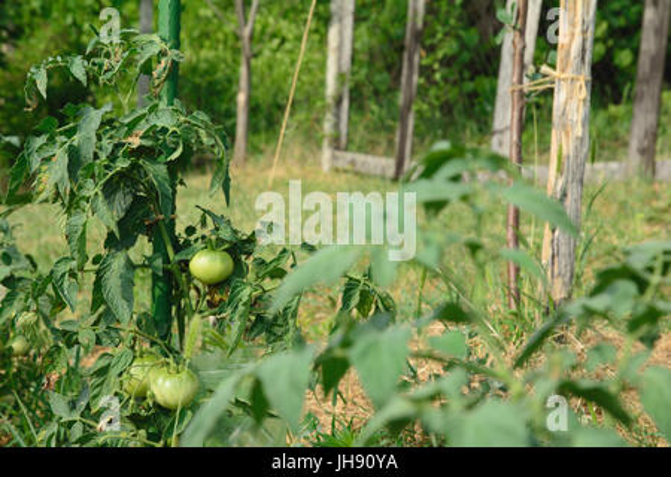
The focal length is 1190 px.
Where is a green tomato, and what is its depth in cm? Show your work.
Location: (210, 266)
Endpoints: (190, 267), (231, 266)
Size in the image = √((231 - 190)² + (267 - 266)²) = 41 px
True size ≈ 5.9 cm
Distance from the camera = focal length · true size / size in the image = 1190 · 5.9 / 41 = 171.2 cm
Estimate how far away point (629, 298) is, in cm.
108.9
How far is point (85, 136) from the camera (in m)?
1.625
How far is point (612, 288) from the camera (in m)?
1.106
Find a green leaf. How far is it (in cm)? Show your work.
Location: (315, 273)
Endpoints: (273, 300), (360, 248)
Size in the image = √((360 - 273)² + (300 - 248)²) = 101 px
True size ≈ 9.2 cm
Distance from the camera = focal length · true size / size in the image = 1190 · 9.2 / 101 = 108.4 cm
